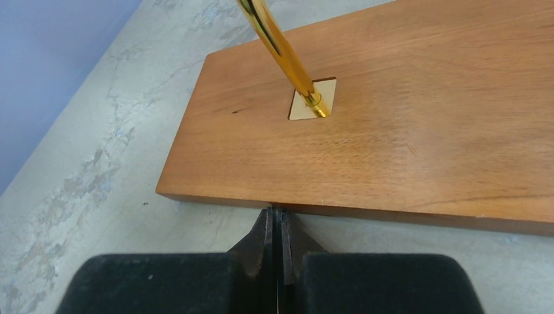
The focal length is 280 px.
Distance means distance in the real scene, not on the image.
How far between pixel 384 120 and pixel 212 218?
120 mm

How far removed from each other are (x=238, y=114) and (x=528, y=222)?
0.494 ft

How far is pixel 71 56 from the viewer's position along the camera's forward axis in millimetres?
421

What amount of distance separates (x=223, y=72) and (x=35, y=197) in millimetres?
298

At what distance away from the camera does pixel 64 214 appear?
0.282 meters

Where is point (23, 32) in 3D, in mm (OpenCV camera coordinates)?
(-350, -172, 379)

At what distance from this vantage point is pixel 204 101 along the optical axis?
208mm

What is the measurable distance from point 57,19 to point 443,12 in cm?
49.6

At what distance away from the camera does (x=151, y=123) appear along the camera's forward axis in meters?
0.273

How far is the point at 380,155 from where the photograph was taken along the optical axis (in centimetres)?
12.4

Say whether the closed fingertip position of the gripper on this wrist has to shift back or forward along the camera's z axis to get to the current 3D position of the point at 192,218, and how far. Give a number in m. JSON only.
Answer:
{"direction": "forward", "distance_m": 0.046}

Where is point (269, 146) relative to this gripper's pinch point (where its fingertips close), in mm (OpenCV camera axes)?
(-5, -43, 11)

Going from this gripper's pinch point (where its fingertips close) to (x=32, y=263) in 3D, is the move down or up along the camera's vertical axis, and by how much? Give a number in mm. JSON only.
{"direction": "down", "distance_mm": 64}

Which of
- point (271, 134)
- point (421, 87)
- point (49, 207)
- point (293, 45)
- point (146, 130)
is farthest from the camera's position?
point (49, 207)

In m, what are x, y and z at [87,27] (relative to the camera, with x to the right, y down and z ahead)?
(-0.298, -0.202, 0.428)

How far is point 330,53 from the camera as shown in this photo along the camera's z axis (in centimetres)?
16.5

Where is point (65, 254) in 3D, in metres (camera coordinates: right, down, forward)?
(-0.193, 0.084, 0.250)

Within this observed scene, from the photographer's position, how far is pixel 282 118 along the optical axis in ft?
0.531

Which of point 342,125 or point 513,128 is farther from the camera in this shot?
point 342,125

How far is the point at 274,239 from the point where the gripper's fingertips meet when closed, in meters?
0.030

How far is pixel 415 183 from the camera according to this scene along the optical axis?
0.369ft

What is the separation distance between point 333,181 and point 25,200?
40.2 cm

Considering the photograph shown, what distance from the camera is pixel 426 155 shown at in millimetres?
114

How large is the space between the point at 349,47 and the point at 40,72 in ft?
1.498

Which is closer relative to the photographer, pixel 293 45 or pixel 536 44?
pixel 536 44

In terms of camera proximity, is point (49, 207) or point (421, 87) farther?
point (49, 207)

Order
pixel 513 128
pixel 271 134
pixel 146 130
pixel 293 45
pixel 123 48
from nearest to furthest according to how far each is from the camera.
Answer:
pixel 513 128, pixel 271 134, pixel 293 45, pixel 146 130, pixel 123 48
